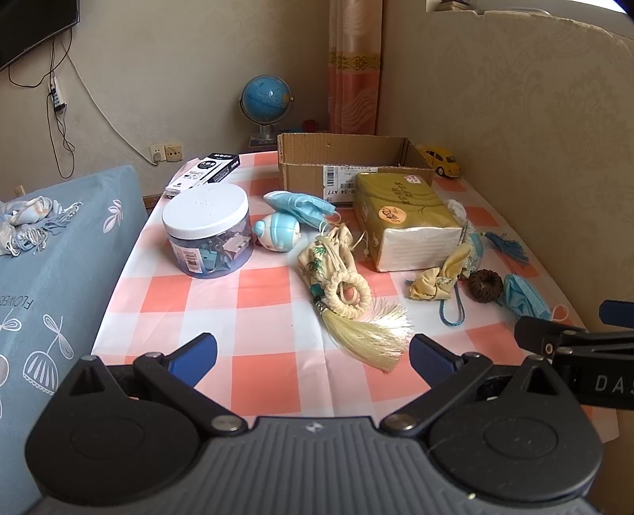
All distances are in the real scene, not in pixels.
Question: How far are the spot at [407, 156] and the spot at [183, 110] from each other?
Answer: roughly 115.4 centimeters

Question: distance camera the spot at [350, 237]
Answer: The camera is 33.0 centimeters from the spot at [350, 237].

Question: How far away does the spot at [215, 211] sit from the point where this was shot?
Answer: Depth: 29.4 centimeters.

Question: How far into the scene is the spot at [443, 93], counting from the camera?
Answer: Estimated at 54.0 centimeters.

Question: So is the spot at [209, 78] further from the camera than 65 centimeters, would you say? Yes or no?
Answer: yes

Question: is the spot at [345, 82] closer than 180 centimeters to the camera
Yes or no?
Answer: yes

